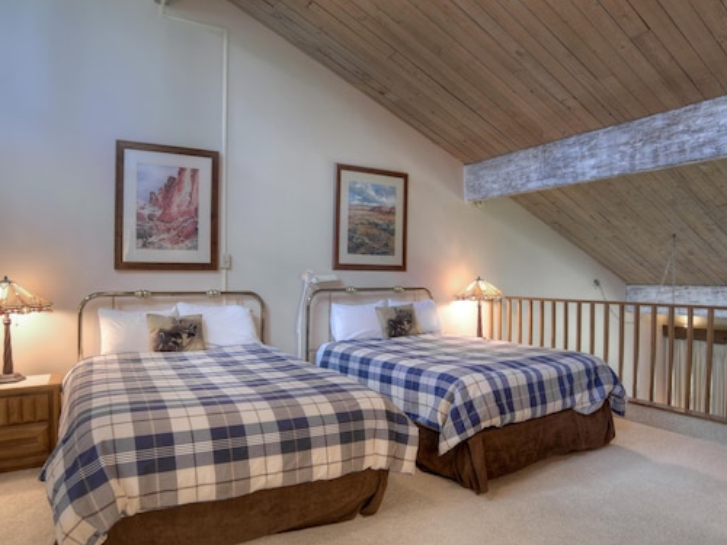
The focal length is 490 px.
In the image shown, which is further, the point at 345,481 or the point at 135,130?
the point at 135,130

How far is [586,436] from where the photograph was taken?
11.3 ft

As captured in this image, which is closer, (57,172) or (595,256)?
(57,172)

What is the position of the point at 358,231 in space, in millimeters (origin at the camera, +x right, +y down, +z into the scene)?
(-52, -396, 4825)

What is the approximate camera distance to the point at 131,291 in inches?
148

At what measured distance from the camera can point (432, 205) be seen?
5338 mm

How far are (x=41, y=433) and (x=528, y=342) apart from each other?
4.56 metres

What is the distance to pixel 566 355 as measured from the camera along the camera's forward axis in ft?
11.8

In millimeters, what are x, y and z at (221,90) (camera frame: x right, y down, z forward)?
(-1196, -1531, 4155)

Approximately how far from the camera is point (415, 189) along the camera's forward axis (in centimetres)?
521

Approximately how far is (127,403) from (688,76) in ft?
12.7

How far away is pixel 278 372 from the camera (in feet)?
9.31

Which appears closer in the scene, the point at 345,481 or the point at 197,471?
the point at 197,471

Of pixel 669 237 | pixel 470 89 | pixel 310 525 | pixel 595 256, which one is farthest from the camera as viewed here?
pixel 595 256

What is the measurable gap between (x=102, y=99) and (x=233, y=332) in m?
2.00

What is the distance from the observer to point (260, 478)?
2.09 metres

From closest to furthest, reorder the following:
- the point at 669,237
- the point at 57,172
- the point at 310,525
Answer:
the point at 310,525 < the point at 57,172 < the point at 669,237

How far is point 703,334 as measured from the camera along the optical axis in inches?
282

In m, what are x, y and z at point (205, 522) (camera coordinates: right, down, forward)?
(-0.68, 1.07, 2.08)

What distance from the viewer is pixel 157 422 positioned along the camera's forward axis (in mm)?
1999

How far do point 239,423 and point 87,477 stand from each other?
1.92ft

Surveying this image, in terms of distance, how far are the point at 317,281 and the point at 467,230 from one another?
2017 millimetres

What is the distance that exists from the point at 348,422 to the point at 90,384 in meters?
1.33
